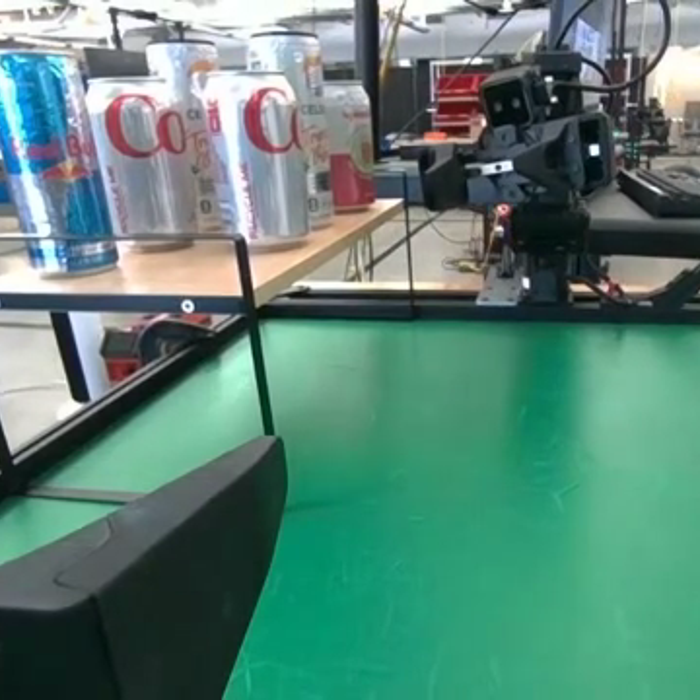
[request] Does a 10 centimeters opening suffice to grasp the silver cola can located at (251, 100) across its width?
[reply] yes
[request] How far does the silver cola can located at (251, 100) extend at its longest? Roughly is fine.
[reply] Probably 12 centimeters.
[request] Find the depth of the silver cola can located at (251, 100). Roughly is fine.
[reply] I'd estimate 42 centimeters.
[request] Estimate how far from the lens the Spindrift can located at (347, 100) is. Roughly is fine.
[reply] Depth: 58 centimeters.
